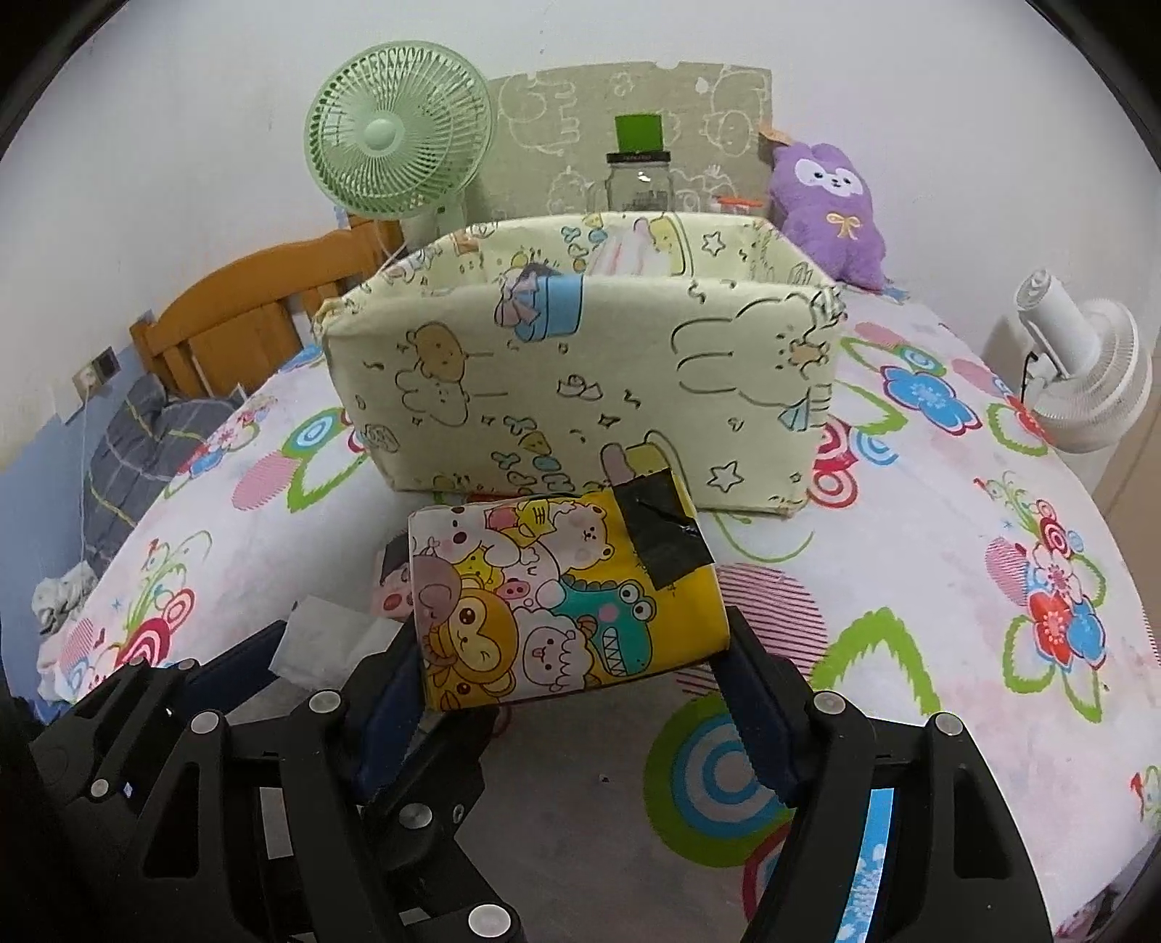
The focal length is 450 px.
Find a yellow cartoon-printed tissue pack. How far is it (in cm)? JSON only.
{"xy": [558, 603], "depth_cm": 10.0}
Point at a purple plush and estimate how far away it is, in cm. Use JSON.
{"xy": [828, 211], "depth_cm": 37.0}
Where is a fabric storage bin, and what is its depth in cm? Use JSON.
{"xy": [581, 378], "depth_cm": 14.4}
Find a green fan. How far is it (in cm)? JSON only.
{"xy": [398, 138], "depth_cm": 30.5}
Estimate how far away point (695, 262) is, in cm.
23.3
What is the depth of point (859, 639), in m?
0.130
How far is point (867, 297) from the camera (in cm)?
37.6
